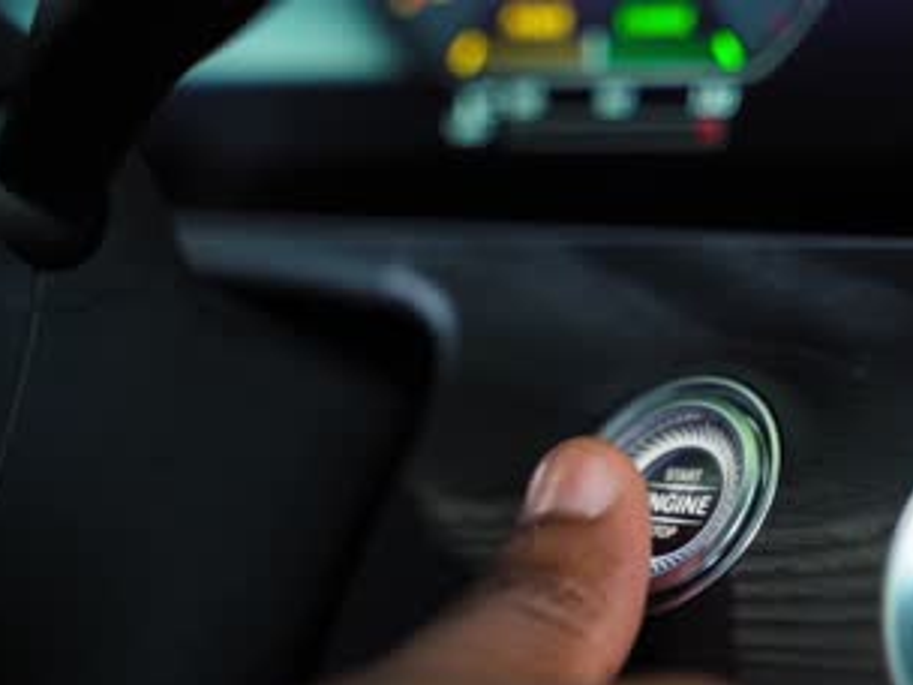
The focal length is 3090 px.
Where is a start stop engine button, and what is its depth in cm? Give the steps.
Position in the image: (701, 479)
Edges: (692, 596), (704, 380)
Size in the image = √((704 - 692)² + (596 - 380)²) = 216 px
Actual size ≈ 3.5 cm
Distance from the camera = focal length × actual size / size in the image = 3090 × 3.5 / 216 = 50.1 cm
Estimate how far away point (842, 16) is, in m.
0.56
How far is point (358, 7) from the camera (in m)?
0.63
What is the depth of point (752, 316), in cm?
52.5
